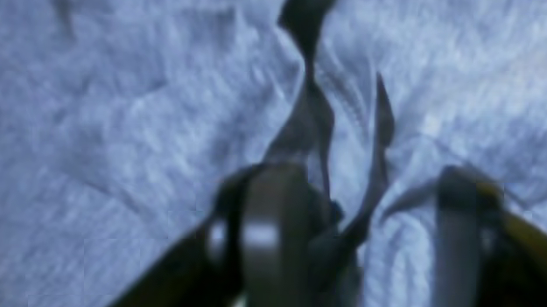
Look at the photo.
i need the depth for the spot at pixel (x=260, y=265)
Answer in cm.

8.7

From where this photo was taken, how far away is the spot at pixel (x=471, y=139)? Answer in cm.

10.5

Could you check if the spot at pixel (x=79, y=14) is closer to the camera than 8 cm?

no

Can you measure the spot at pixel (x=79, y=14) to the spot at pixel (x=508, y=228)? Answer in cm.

15.5

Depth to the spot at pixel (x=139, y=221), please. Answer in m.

0.167

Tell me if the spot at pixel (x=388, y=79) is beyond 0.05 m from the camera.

yes

